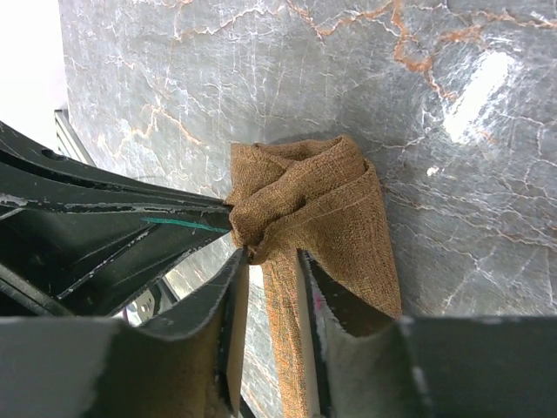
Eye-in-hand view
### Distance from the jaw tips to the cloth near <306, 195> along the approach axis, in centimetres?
1.6cm.

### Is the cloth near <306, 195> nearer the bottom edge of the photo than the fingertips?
No.

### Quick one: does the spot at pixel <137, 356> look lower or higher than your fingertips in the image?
The spot at pixel <137, 356> is lower in the image.

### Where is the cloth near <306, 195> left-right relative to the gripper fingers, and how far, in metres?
Around 0.014m to the right.

